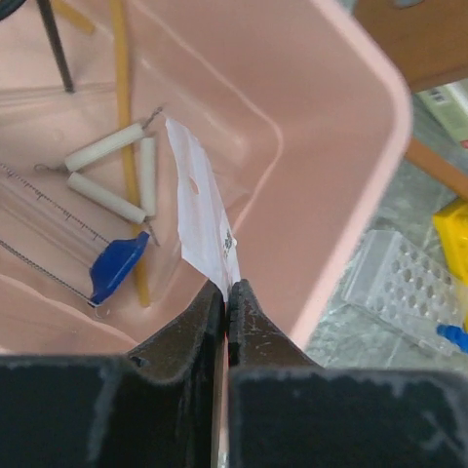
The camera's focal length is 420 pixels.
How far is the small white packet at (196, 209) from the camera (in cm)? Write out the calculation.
Physical span ≈ 1.6 cm
Opposite edges: (178, 212), (223, 206)
Apparent span = √((223 - 178)² + (212 - 206)²) = 45 px
Depth = focal length · physical span / apparent span = 420 · 1.6 / 45 = 14.9 cm
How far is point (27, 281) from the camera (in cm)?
27.1
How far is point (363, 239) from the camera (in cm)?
41.0
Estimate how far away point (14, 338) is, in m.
0.174
